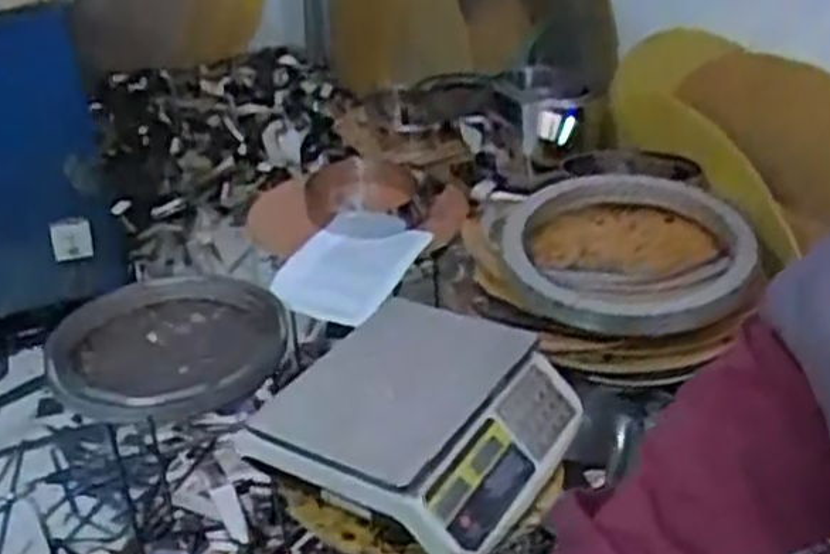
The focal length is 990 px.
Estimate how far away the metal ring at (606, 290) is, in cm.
148.6
